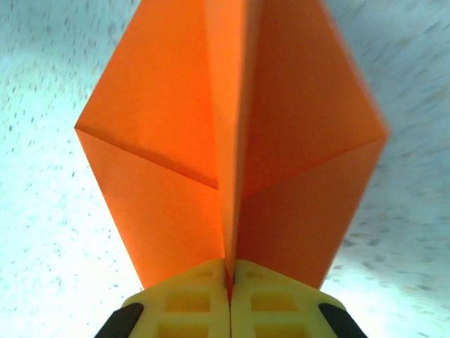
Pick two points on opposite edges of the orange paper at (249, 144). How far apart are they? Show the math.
True size: about 10.2 cm
Endpoints: (81, 144), (384, 144)
Size in pixels = 384 - 81 = 303 px
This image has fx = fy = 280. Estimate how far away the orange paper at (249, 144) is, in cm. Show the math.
Depth = focal length * true size / size in pixels = 280 * 10.2 / 303 = 9.4 cm
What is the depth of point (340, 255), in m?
0.120
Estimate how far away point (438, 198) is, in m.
0.104
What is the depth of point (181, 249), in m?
0.102
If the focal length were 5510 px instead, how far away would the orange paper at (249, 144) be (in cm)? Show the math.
Depth = focal length * true size / size in pixels = 5510 * 10.2 / 303 = 185.5 cm
